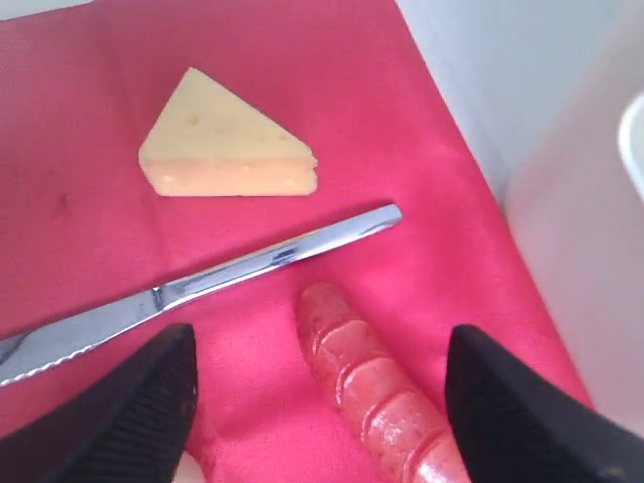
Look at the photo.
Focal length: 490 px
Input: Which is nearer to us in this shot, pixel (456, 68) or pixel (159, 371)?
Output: pixel (159, 371)
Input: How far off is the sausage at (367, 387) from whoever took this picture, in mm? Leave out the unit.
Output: 178
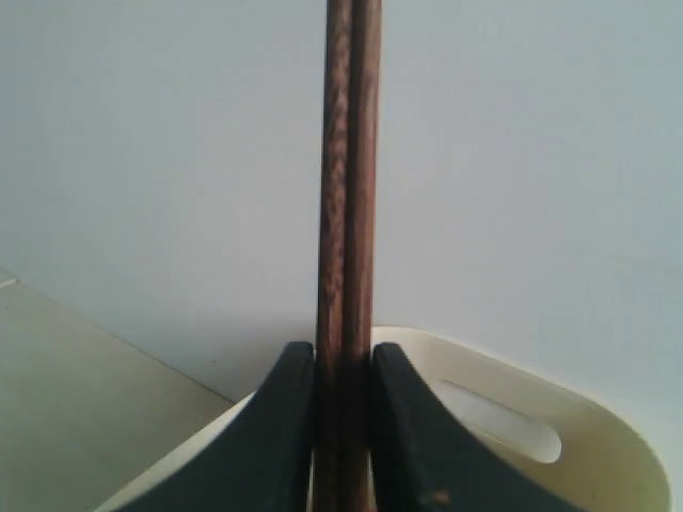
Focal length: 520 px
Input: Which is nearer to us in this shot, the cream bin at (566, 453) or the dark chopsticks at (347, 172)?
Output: dark chopsticks
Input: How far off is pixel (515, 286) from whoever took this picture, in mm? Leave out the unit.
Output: 271
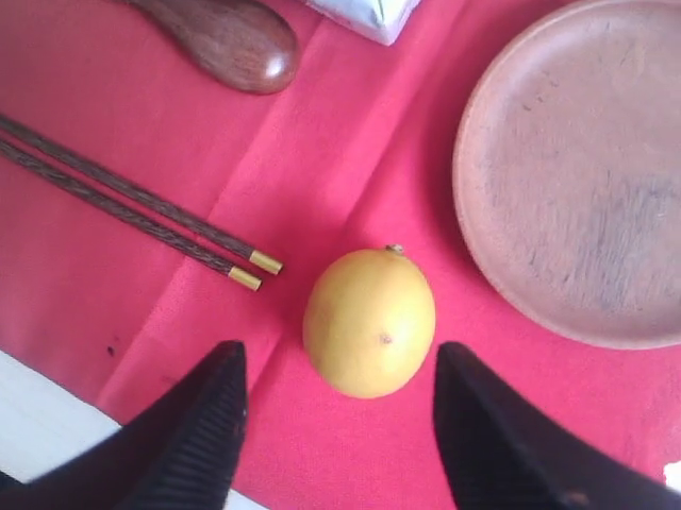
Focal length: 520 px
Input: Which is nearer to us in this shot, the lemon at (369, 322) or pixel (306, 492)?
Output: lemon at (369, 322)
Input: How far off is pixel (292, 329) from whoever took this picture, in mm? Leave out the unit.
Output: 248
